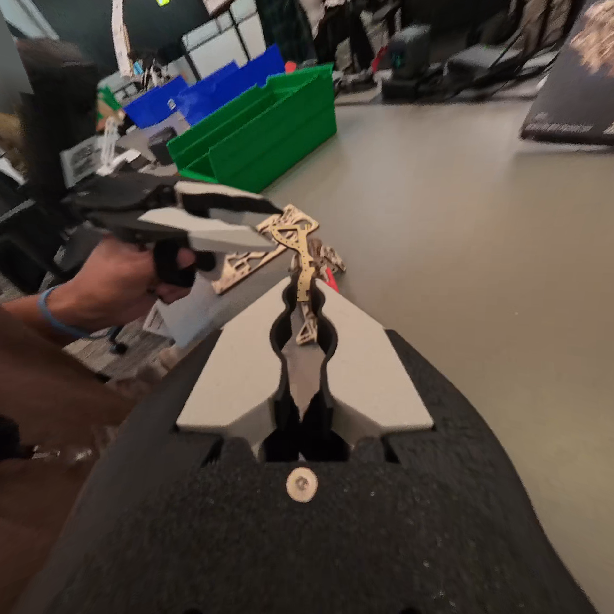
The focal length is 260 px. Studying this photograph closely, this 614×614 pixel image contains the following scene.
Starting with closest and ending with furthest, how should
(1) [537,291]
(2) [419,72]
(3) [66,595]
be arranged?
(3) [66,595] → (1) [537,291] → (2) [419,72]

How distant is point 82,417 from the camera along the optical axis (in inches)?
7.94

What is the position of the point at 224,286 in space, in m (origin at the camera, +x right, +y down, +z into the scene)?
(-0.110, -0.027, 0.340)

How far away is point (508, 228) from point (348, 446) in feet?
0.83

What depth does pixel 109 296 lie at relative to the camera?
238 millimetres

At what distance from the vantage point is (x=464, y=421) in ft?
0.21

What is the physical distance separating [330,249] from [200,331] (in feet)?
0.59

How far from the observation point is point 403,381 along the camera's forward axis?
75 mm

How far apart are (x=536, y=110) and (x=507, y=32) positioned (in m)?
1.57

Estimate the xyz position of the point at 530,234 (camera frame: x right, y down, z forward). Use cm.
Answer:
(21.0, -6.8, 24.2)

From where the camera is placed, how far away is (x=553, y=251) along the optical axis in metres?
0.22

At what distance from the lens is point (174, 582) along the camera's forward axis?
0.127 ft

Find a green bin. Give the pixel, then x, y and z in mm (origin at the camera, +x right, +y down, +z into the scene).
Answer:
(262, 133), at (-73, -287, 425)

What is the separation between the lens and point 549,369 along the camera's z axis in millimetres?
174

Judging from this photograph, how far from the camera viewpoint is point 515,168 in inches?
11.83

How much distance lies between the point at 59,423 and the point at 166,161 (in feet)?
2.52

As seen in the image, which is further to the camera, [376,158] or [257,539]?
[376,158]

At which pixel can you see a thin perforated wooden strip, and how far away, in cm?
(304, 265), 15.1 cm

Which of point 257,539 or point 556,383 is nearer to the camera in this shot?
point 257,539
